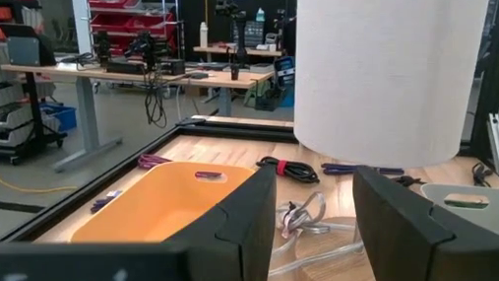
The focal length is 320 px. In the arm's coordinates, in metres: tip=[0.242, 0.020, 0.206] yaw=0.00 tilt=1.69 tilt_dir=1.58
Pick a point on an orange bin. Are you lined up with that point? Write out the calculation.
Orange bin: pixel (158, 196)
Where the gripper would land if it went straight down: below the picture
Error right in the picture ≈ -0.178 m
Error up in the picture ≈ 0.296 m
Picture right, in the arm's axes = (cos(yaw), sin(yaw)) = (cos(0.00), sin(0.00)) = (1.000, 0.000)
Picture up, in the arm's axes = (-sin(yaw), cos(yaw)) = (0.000, 1.000)
Move = error right × picture right + error up × picture up = -0.178 × (1.000, 0.000) + 0.296 × (0.000, 1.000) = (-0.178, 0.296) m
Target = tip + move = (0.242, 0.020) + (-0.178, 0.296) = (0.064, 0.316) m
Distance to move = √((-0.178)² + 0.296²) = 0.345 m
Lined up (within 0.02 m)? 0.345 ≥ 0.02, so no
